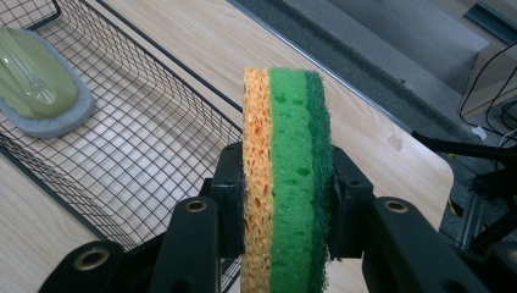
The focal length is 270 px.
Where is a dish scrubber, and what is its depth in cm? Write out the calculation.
Position in the image: (285, 142)
Edges: (245, 179), (330, 180)
Apparent size = √((330 - 245)² + (180 - 179)²) = 85 px
Actual size ≈ 2.6 cm
Distance from the camera = focal length × actual size / apparent size = 270 × 2.6 / 85 = 8.3 cm
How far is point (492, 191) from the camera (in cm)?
106.1
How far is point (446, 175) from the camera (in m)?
0.386
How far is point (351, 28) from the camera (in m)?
1.329
